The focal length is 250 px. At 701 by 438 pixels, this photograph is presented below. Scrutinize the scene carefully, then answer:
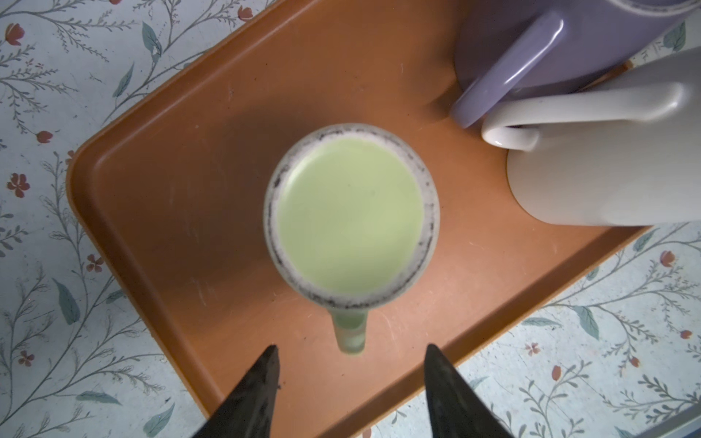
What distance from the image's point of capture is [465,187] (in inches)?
7.23

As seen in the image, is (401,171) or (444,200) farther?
(444,200)

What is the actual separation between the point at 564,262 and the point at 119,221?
335 mm

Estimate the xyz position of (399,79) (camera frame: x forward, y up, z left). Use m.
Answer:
(0.182, 0.097, -0.036)

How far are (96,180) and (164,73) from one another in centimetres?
8.9

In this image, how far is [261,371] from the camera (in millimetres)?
79

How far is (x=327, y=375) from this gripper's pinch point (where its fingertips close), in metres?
0.110

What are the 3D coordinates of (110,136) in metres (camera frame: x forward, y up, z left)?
(0.176, 0.056, 0.172)

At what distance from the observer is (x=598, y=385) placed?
0.191 m

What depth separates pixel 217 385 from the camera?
0.608 feet

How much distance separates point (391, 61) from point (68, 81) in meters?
0.242

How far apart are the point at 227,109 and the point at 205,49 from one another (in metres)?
0.047

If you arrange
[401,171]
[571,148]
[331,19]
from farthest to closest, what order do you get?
1. [331,19]
2. [571,148]
3. [401,171]

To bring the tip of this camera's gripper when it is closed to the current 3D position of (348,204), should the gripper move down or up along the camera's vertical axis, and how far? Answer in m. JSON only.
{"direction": "up", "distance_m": 0.056}

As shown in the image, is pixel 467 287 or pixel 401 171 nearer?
pixel 401 171

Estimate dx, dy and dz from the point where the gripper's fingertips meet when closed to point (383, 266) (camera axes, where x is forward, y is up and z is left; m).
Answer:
(-0.011, 0.036, -0.012)

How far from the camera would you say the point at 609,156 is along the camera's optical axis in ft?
0.378

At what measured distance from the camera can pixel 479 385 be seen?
0.625 ft

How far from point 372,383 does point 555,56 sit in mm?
217

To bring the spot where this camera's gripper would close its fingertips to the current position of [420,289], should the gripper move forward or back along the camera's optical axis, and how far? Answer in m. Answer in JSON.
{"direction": "forward", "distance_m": 0.091}

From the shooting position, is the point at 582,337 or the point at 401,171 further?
the point at 582,337

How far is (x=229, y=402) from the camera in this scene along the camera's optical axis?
2.65 inches

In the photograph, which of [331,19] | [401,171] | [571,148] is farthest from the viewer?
[331,19]

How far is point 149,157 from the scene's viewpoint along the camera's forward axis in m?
0.182

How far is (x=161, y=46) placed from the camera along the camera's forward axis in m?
0.185

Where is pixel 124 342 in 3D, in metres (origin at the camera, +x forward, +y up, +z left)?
(0.189, -0.088, 0.174)

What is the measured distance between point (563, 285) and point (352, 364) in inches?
6.33
